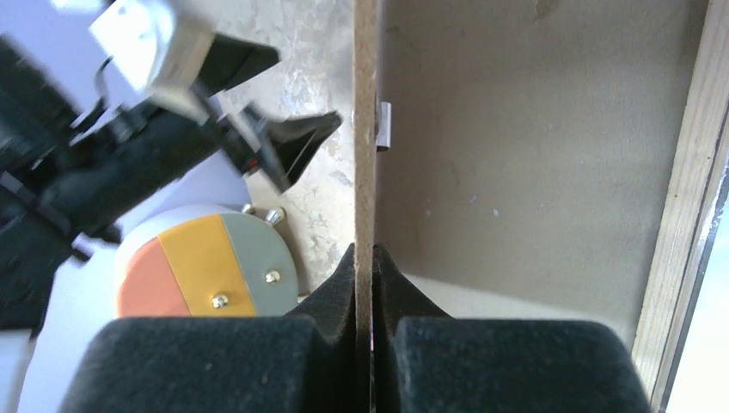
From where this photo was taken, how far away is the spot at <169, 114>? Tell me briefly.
The depth of the spot at <169, 114> is 24.9 cm.
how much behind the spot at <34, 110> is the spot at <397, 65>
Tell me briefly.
The front-to-back separation from the spot at <34, 110> back to the spot at <397, 65> is 10.6 cm.
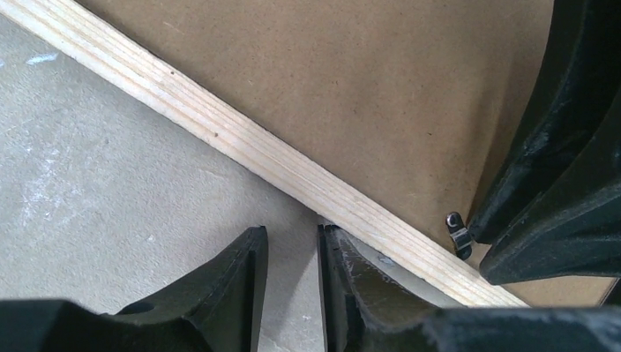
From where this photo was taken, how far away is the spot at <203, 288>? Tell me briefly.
The depth of the spot at <203, 288> is 8.4 cm.
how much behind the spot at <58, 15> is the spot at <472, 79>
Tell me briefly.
The front-to-back separation from the spot at <58, 15> back to the spot at <472, 79> is 4.3 cm.
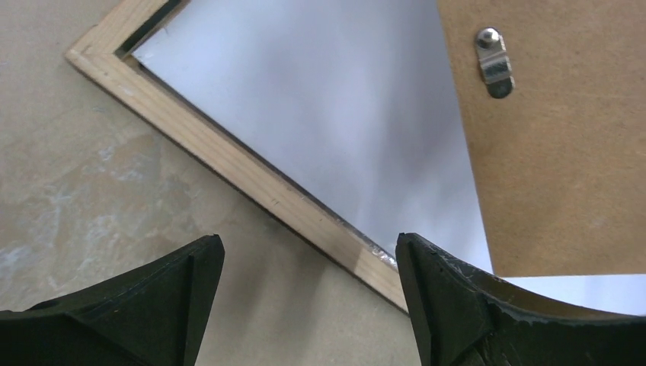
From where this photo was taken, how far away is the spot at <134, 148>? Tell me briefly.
The depth of the spot at <134, 148> is 16.7 cm.
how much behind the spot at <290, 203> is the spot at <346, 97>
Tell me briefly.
The front-to-back separation from the spot at <290, 203> back to the spot at <346, 97> is 3.6 cm.
